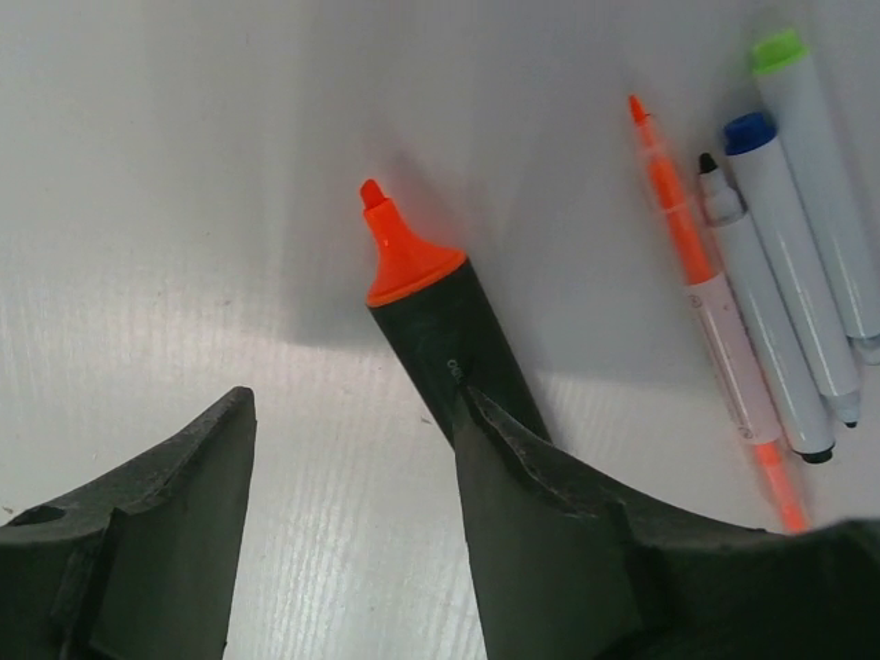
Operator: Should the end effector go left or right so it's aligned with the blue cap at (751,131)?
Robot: right
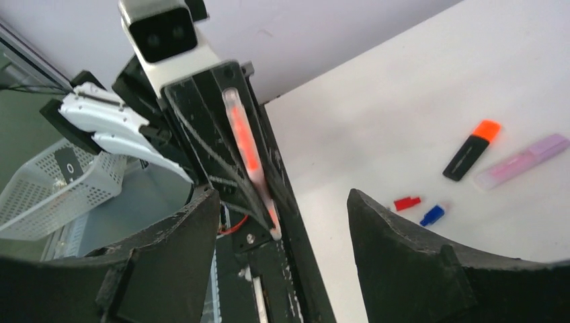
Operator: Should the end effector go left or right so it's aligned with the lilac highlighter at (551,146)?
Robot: right
